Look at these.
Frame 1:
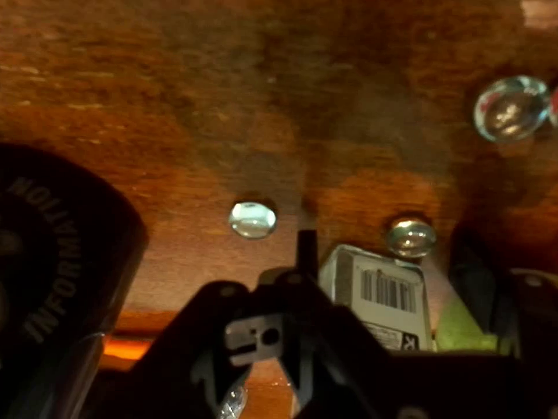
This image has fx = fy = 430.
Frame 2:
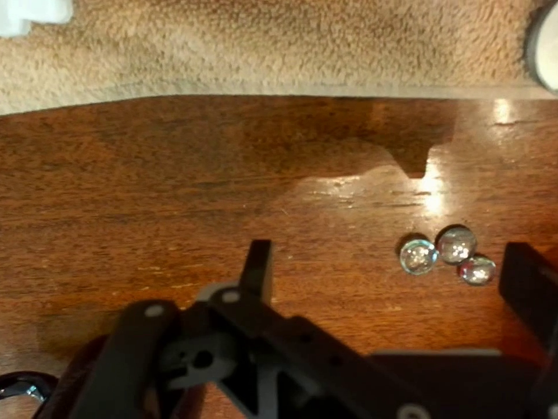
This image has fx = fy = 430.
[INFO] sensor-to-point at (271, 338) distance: 0.091 m
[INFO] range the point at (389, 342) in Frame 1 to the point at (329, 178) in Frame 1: 0.060 m
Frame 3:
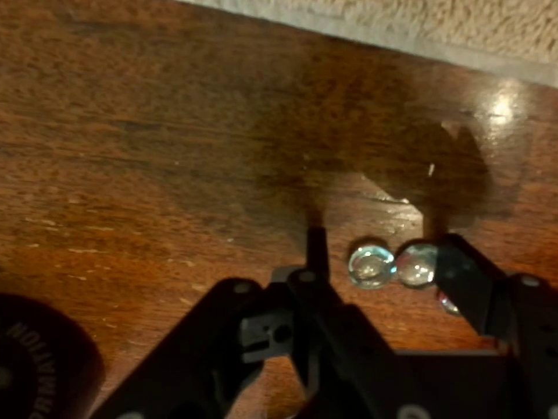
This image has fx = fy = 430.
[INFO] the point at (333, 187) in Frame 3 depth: 0.160 m
